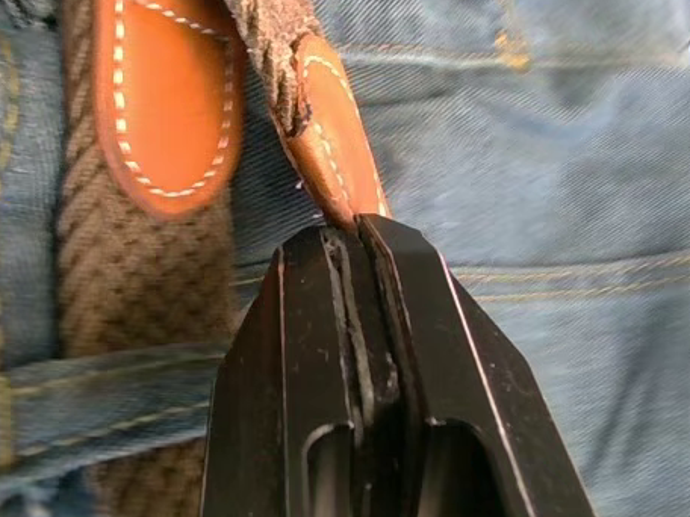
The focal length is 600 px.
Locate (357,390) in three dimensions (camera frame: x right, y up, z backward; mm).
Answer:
(1, -13, -62)

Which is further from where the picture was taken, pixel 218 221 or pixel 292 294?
pixel 218 221

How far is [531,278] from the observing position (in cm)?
19.0

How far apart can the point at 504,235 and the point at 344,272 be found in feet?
0.390

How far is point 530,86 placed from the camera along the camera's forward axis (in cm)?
20.1

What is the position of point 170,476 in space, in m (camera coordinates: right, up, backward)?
(-0.024, -0.030, -0.083)

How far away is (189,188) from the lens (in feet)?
0.308

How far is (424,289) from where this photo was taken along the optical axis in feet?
0.231

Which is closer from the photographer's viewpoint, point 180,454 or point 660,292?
point 180,454

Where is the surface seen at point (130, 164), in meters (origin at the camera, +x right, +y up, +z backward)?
(-0.032, 0.014, -0.087)

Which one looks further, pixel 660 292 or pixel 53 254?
pixel 660 292

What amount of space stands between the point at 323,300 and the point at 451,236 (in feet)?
0.339

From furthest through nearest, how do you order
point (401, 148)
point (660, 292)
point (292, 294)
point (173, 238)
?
point (660, 292), point (401, 148), point (173, 238), point (292, 294)

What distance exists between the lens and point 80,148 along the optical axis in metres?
0.086

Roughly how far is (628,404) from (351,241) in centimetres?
14.8

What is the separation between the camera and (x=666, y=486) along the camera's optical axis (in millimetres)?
188

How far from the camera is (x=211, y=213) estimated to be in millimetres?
97

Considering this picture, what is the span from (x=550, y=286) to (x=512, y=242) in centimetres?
2.1

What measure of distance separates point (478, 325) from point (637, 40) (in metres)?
0.218

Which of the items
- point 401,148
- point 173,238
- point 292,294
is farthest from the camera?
point 401,148

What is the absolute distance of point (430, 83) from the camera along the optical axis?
0.547 feet

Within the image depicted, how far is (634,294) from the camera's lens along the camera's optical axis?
7.95 inches
